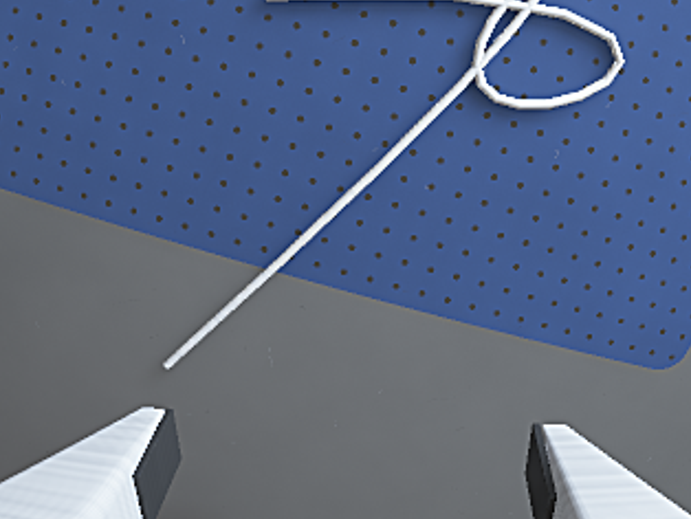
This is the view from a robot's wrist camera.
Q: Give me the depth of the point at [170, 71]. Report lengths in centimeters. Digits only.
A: 27.5
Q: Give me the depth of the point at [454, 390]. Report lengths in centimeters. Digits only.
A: 33.2
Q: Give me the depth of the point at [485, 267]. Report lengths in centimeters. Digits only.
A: 30.5
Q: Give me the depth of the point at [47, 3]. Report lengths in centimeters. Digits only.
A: 26.4
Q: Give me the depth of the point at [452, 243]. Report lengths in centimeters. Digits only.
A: 30.1
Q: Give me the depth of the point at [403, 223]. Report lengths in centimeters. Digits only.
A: 29.8
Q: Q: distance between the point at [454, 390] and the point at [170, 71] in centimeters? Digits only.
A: 19.1
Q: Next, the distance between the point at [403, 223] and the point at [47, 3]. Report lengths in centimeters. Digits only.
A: 17.5
